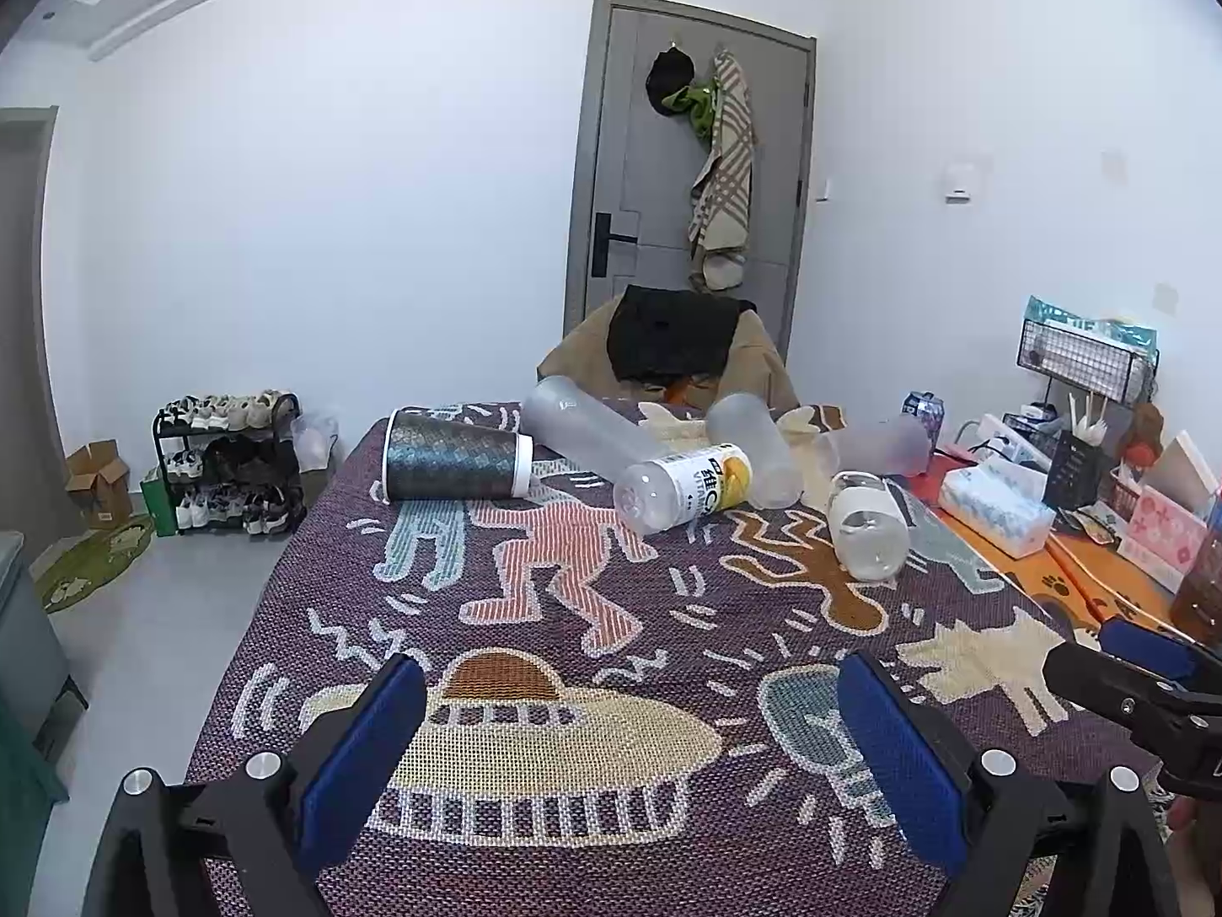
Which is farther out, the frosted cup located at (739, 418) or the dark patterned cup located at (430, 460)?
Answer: frosted cup
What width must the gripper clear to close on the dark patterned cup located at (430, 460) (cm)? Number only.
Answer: 7.0
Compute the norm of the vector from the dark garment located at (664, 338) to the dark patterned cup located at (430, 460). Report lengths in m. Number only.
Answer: 0.808
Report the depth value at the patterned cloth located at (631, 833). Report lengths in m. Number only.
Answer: 0.210
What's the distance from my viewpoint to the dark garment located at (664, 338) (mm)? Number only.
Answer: 1120
